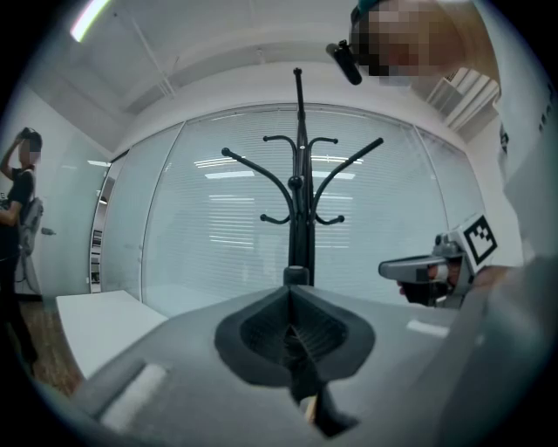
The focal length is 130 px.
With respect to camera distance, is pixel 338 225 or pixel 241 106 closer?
pixel 338 225

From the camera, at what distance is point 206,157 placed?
0.97 metres

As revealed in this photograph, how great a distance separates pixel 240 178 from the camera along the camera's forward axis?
0.88 meters

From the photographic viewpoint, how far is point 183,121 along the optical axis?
45.66 inches

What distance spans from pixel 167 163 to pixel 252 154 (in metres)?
0.93

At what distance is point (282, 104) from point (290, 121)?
320mm

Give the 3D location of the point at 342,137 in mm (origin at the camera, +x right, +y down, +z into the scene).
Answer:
(497, -702, 914)

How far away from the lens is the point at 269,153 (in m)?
0.91

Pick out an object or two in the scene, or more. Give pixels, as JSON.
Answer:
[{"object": "rack", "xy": [296, 201]}]

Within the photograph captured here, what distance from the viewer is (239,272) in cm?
74.3

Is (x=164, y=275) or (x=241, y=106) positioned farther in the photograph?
(x=241, y=106)

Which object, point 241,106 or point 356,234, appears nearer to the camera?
point 356,234

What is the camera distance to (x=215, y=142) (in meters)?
1.00

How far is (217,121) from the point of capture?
3.502 feet

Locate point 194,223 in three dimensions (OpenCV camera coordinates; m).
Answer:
(-0.621, 0.002, 0.842)

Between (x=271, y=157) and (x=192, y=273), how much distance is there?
39.02 inches

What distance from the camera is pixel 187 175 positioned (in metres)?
0.95

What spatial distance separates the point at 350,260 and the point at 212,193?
1035 mm
